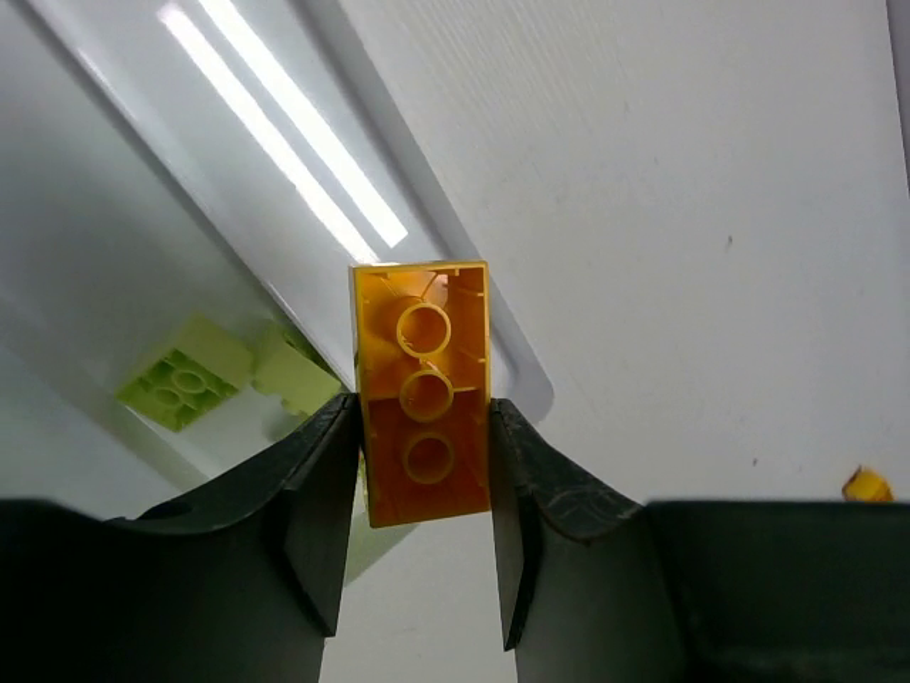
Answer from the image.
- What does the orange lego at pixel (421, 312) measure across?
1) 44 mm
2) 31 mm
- 2) 31 mm
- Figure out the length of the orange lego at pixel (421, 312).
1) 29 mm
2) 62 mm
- 2) 62 mm
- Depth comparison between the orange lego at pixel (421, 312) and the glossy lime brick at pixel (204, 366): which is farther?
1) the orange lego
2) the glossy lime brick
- 2) the glossy lime brick
